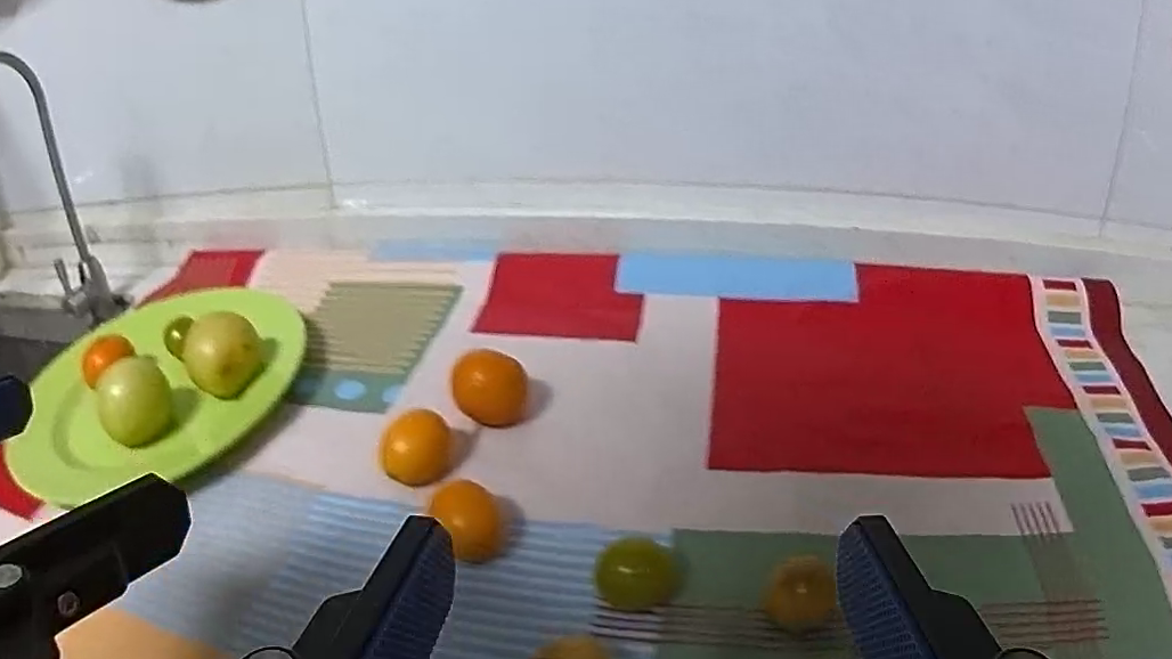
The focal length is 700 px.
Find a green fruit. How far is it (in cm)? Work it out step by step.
Location: (637, 572)
Edge pixels: (594, 573), (677, 573)
Size in the image = 677 - 594 = 83 px
Actual size ~ 3.1 cm
Distance from the camera = focal length * actual size / size in the image = 700 * 3.1 / 83 = 26.1 cm
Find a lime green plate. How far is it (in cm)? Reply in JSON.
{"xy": [62, 458], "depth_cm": 29.7}
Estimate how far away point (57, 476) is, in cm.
27.9
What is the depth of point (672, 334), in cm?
41.6
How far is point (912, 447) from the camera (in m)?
0.325
